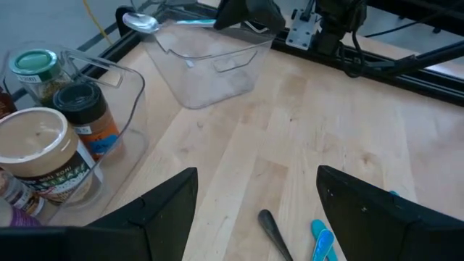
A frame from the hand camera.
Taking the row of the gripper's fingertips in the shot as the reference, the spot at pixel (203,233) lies below it.
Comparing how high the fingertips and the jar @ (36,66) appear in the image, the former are lower.
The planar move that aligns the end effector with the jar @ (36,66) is 220 mm to the left and 38 mm up.
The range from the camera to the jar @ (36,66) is 246 mm.
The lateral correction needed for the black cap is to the left.
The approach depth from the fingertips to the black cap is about 134 mm.
